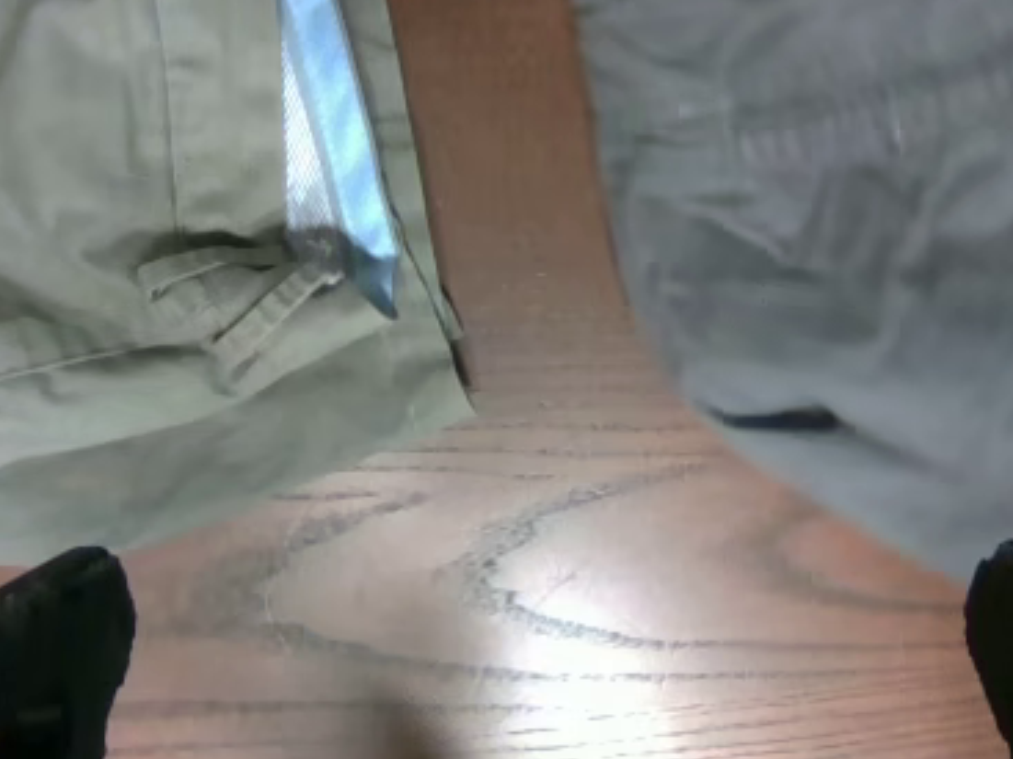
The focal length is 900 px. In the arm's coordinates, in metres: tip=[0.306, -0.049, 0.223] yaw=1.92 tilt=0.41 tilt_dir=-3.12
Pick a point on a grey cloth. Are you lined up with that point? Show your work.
Grey cloth: at (1003, 15)
Going straight down, the gripper lands at: (460, 321)
Gap right in the image ~ 0.206 m
Gap up in the image ~ 0.116 m
Image right, in the arm's axes = (cos(yaw), sin(yaw)) = (cos(1.92), sin(1.92)) = (-0.342, 0.940)
Image up, in the arm's axes = (-sin(yaw), cos(yaw)) = (-0.940, -0.342)
Move = gap right * image right + gap up * image up = 0.206 * (-0.342, 0.940) + 0.116 * (-0.940, -0.342) = (-0.179, 0.154) m
Goal = tip + move = (0.306, -0.049) + (-0.179, 0.154) = (0.127, 0.105) m
Length of the move = sqrt((-0.179)**2 + 0.154**2) = 0.236 m
Lined up (within 0.02 m)? 0.236 >= 0.02, so no
